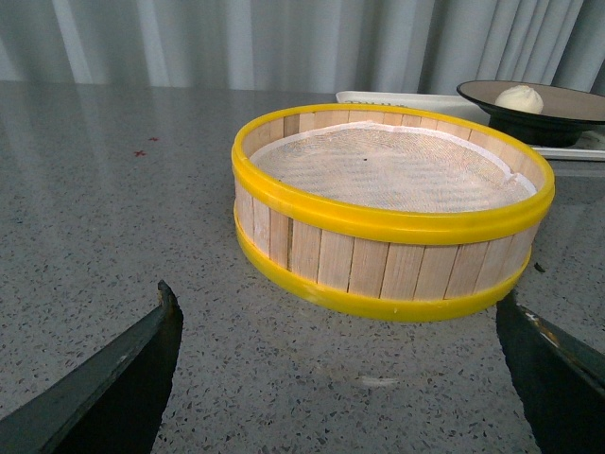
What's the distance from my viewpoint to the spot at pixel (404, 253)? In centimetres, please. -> approximately 18.7 cm
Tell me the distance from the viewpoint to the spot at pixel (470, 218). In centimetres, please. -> approximately 18.3 cm
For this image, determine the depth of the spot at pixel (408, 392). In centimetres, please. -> approximately 17.1 cm
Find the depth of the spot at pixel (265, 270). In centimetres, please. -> approximately 23.4 cm
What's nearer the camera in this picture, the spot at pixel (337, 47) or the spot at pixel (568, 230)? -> the spot at pixel (568, 230)
